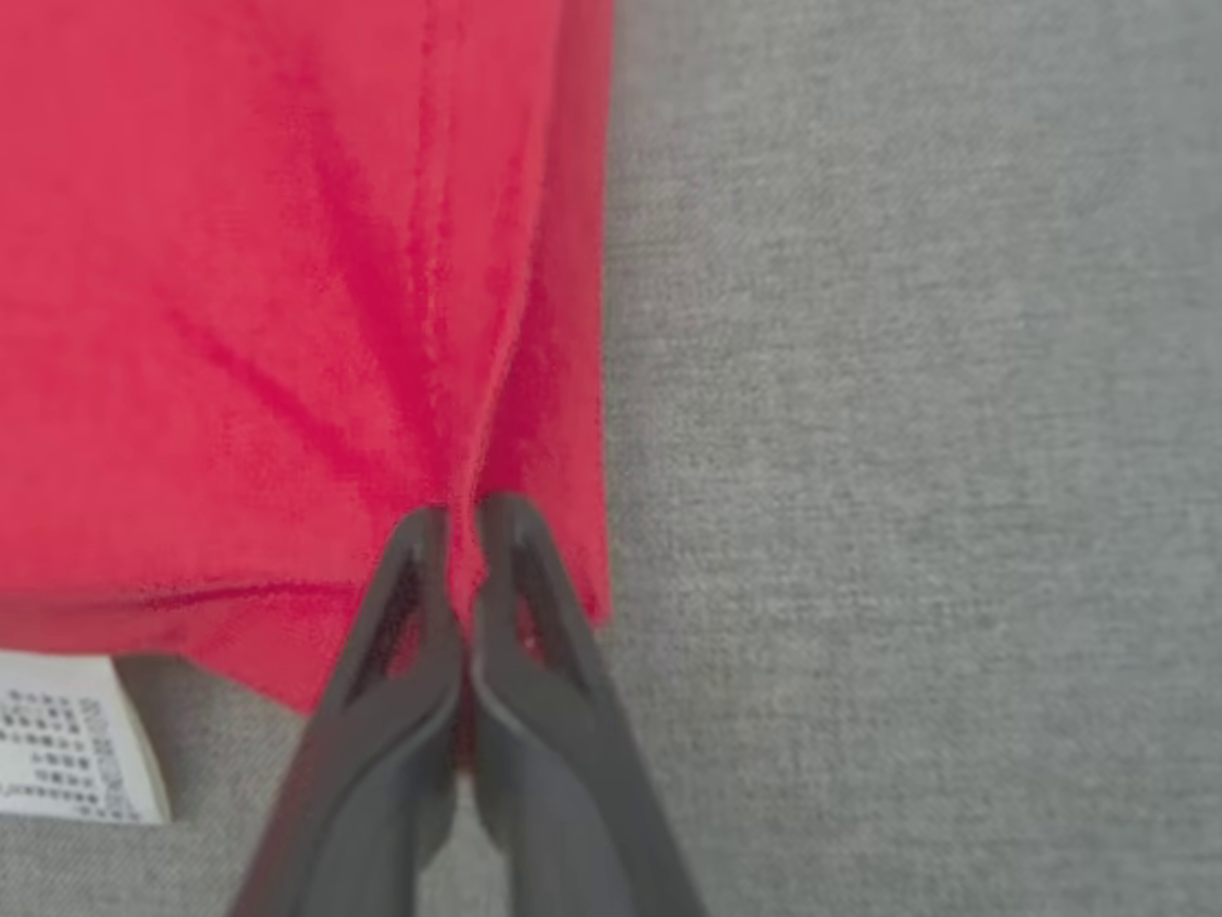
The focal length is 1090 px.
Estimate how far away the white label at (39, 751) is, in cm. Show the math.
Actual size ≈ 1.9 cm
Endpoints: (35, 817), (47, 657)
Size in the image = √((47 - 35)² + (817 - 657)²) = 160 px
Distance = focal length × actual size / size in the image = 1090 × 1.9 / 160 = 12.9 cm
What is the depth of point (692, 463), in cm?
11.8
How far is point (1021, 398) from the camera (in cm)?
11.2
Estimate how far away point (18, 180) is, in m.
0.15
